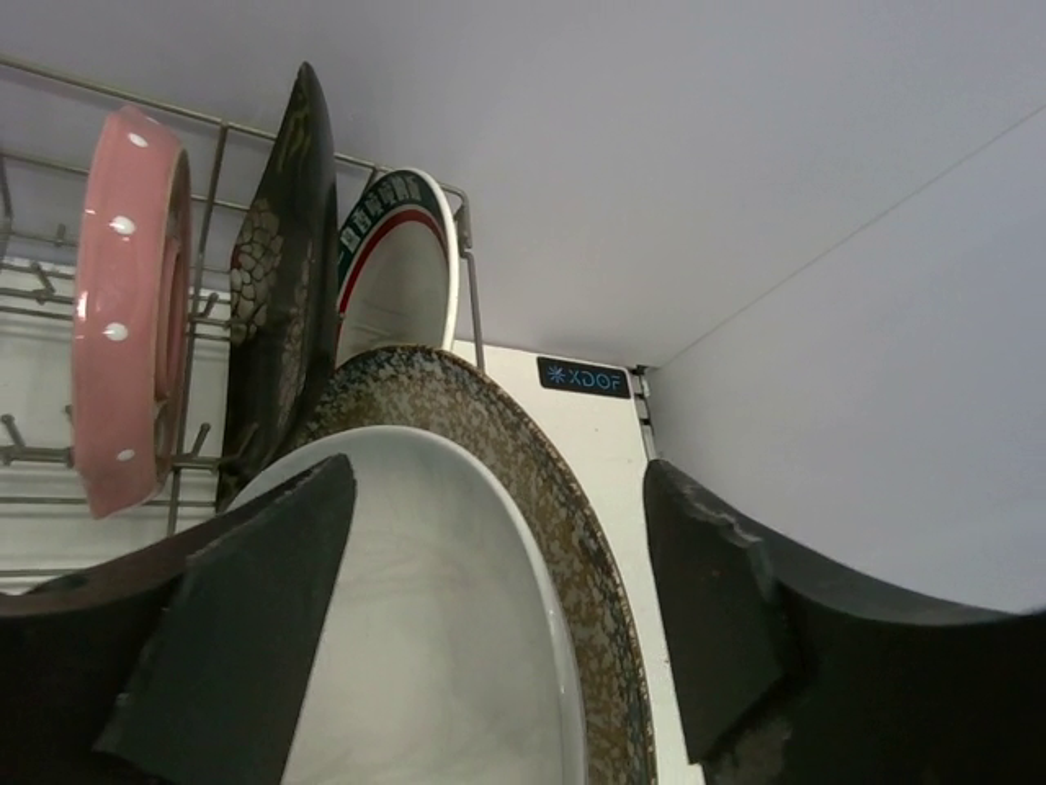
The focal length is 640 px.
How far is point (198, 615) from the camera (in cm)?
7.9
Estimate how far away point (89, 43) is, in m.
0.309
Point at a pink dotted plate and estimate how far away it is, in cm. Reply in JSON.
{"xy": [136, 229], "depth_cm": 24.0}
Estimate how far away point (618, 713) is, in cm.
20.0
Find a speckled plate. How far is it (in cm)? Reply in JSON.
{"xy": [285, 252], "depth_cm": 32.9}
